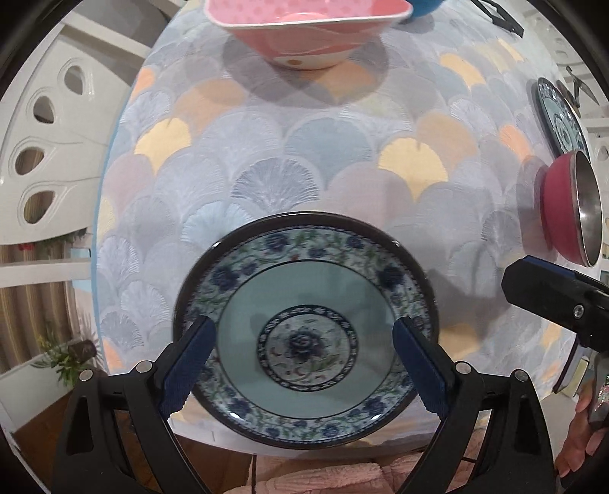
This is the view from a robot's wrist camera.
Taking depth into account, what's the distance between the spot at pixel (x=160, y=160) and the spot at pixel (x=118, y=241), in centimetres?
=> 10.0 cm
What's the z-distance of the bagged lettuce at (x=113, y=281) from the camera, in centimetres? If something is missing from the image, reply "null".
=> null
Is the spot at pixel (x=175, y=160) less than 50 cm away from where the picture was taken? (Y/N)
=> Y
